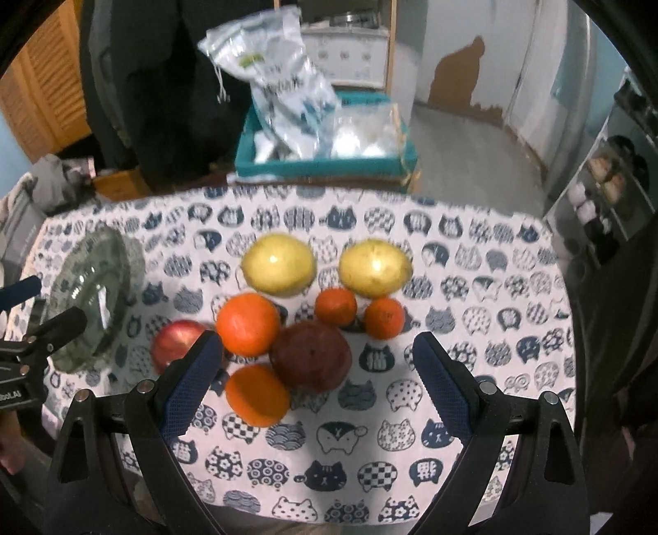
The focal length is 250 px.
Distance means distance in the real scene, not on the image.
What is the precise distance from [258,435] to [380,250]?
23.1 centimetres

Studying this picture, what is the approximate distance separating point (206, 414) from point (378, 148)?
0.51m

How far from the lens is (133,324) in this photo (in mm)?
263

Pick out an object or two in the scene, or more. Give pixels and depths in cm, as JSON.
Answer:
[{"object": "dark maroon fruit", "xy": [311, 361], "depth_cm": 21.0}, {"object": "large orange", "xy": [249, 324], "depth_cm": 22.7}]

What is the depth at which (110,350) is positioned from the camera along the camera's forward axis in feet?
0.84

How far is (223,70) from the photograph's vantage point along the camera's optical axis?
343 millimetres

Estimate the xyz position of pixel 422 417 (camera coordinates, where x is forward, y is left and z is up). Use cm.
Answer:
(22.0, -11.2, -16.1)

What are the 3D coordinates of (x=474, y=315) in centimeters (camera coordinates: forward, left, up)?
(27.3, -19.8, -6.2)

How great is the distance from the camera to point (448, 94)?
3.720 ft

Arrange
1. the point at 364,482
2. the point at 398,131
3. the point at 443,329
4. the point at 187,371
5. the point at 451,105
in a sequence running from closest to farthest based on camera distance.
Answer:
the point at 187,371
the point at 364,482
the point at 443,329
the point at 398,131
the point at 451,105

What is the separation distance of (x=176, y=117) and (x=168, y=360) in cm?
56.7

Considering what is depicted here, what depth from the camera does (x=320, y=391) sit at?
210mm

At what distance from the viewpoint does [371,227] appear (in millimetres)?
328

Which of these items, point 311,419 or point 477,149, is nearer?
point 311,419

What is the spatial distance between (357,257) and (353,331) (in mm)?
84

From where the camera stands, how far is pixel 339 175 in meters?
0.46

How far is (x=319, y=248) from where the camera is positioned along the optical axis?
1.063 feet

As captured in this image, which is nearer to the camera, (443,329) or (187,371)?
(187,371)
